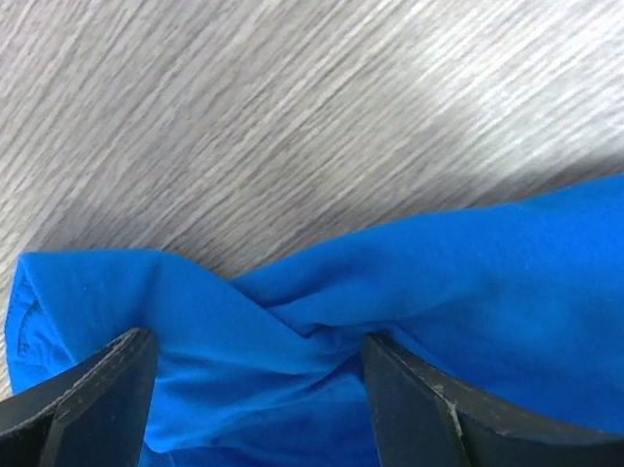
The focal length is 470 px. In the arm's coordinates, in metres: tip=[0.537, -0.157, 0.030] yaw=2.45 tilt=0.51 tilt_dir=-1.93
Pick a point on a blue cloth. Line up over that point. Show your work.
Blue cloth: at (522, 298)
Spot straight below the gripper: (258, 340)
Offset right in the picture ≈ 0.077 m
Offset up in the picture ≈ 0.021 m
Picture right, in the arm's axes = (cos(yaw), sin(yaw)) = (cos(2.45), sin(2.45)) = (-0.770, 0.638)
Picture up, in the arm's axes = (-sin(yaw), cos(yaw)) = (-0.638, -0.770)
Move = offset right × picture right + offset up × picture up = 0.077 × (-0.770, 0.638) + 0.021 × (-0.638, -0.770) = (-0.073, 0.033) m
Target = tip + move = (0.537, -0.157) + (-0.073, 0.033) = (0.464, -0.124) m
Distance to move = √((-0.073)² + 0.033²) = 0.080 m
Already lined up (within 0.02 m)? 0.080 ≥ 0.02, so no
